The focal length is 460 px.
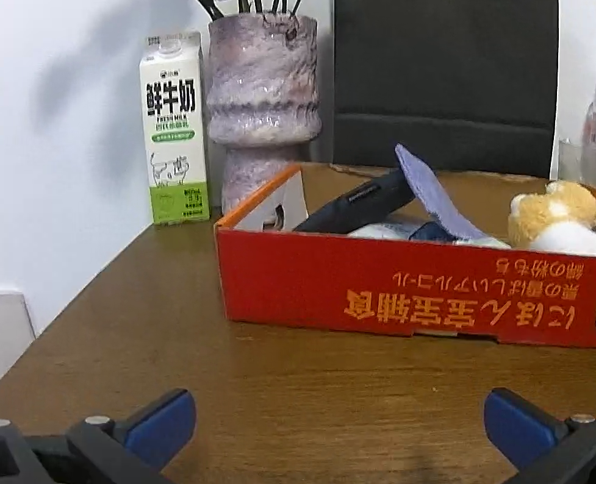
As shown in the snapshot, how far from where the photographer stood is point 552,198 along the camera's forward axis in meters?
0.36

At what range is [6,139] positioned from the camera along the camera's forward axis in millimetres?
648

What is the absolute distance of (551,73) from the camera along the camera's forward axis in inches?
16.77

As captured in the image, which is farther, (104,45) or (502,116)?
(104,45)

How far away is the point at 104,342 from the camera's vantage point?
30.3cm

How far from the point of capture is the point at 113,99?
0.61m

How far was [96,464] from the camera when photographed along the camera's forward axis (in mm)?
73

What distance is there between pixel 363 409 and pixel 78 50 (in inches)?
25.39

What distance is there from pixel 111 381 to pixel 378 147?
0.36 m

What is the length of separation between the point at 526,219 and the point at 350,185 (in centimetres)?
20.2

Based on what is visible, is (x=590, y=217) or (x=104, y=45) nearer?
(x=590, y=217)

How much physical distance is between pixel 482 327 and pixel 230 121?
0.34m

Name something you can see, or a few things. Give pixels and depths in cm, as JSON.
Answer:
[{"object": "dark case", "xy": [364, 199], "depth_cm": 36.6}, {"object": "milk carton", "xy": [173, 128], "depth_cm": 51.7}]

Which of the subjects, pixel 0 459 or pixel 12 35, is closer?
pixel 0 459

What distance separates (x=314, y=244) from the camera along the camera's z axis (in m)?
0.28

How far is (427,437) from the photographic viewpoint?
0.682ft

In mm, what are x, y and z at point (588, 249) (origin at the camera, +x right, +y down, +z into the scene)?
(227, 2, 307)

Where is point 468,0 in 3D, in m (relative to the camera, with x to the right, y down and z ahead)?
(0.182, -0.276, 0.433)
